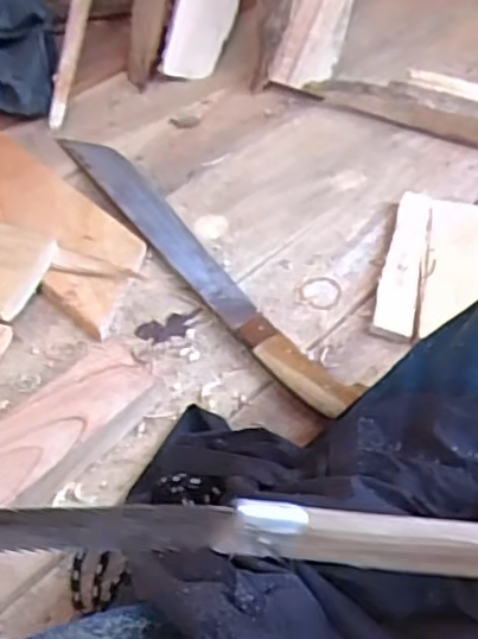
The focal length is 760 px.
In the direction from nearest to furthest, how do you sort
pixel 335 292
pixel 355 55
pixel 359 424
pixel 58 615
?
pixel 359 424 < pixel 58 615 < pixel 335 292 < pixel 355 55

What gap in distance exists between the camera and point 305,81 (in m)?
0.853

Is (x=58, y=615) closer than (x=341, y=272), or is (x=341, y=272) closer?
(x=58, y=615)

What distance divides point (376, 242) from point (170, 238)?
19.0 centimetres

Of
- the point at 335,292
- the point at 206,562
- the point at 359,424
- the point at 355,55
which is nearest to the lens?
the point at 206,562

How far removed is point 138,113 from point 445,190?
1.077ft

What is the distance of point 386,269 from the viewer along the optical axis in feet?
2.207

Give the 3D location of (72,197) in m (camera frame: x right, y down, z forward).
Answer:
(-0.151, -0.109, 0.698)

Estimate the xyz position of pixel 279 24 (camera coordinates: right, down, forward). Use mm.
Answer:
(41, -304, 823)

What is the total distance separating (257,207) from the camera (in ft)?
2.420

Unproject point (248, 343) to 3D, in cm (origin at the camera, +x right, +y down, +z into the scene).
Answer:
(0.7, 2.0, 60.0)

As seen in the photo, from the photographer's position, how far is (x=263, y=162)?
785 millimetres

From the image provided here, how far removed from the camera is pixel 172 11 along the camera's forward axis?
0.822 metres

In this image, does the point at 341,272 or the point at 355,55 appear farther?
the point at 355,55

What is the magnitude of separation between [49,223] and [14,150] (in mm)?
103

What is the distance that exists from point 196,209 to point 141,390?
0.239 metres

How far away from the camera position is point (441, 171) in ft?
2.601

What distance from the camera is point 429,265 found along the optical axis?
68.1 centimetres

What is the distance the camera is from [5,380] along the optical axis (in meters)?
0.580

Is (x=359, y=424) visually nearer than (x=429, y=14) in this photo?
Yes

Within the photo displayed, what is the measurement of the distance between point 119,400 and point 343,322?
213mm

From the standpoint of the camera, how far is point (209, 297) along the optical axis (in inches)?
25.28

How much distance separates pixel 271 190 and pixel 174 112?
0.514 ft
